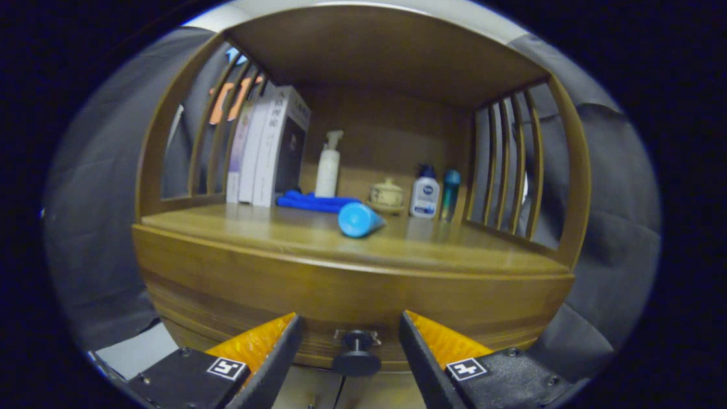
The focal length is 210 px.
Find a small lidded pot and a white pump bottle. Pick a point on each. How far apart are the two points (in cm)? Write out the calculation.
Small lidded pot: at (386, 193), depth ≈ 40.9 cm
White pump bottle: at (327, 168), depth ≈ 42.5 cm
Difference across the image ≈ 14.0 cm
Depth difference = 42.5 - 40.9 = 1.6 cm
Total distance = √(difference across the image² + depth difference²) = √(14.0² + 1.6²) = 14.1 cm
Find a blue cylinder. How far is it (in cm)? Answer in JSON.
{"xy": [359, 219], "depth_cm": 19.4}
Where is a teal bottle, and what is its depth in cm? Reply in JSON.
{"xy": [450, 192], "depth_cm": 45.2}
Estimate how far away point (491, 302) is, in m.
0.14
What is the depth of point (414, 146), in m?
0.45
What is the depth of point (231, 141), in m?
0.30
